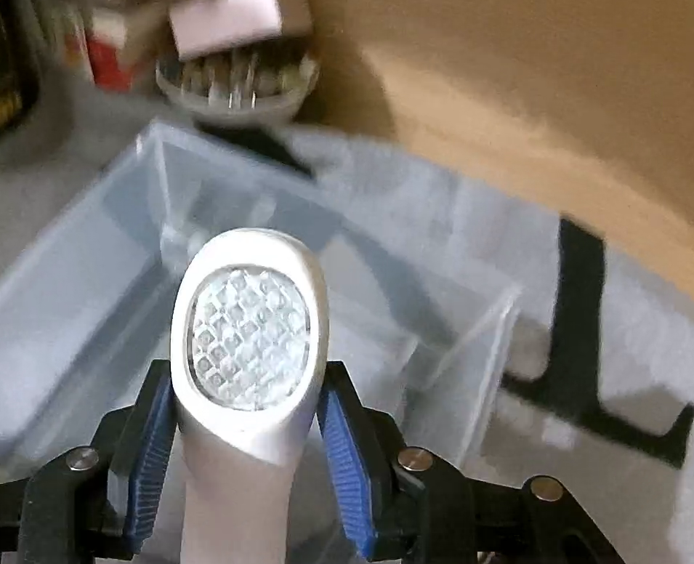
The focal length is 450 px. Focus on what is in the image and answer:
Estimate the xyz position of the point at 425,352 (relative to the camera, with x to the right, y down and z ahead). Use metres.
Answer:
(0.037, 0.033, 0.206)

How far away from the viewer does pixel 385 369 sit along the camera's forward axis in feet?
0.70

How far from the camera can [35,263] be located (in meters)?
0.13

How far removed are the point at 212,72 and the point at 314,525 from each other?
0.25 m

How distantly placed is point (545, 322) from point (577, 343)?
2.6cm

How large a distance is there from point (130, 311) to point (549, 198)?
1.039ft

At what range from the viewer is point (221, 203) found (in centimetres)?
18.8

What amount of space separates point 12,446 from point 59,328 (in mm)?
61

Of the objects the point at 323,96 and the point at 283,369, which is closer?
the point at 283,369

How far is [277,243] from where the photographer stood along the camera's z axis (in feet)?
0.35

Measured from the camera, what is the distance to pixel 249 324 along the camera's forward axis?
0.10 meters

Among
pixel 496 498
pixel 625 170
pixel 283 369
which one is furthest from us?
pixel 625 170

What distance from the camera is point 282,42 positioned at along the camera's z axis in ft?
0.89

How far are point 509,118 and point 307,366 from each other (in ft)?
0.91

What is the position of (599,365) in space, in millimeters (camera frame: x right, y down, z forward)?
(159, 51, 244)

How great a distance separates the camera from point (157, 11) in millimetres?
226

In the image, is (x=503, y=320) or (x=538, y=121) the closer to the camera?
(x=503, y=320)

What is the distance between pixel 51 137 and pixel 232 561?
0.27 meters

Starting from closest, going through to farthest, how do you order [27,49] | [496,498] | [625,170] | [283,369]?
[496,498], [283,369], [27,49], [625,170]

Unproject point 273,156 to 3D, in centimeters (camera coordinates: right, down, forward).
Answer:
(-4.3, -7.7, 26.5)

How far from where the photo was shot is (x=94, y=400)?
0.560ft

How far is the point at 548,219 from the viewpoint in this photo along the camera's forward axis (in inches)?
11.61

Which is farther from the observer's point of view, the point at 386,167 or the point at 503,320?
the point at 386,167
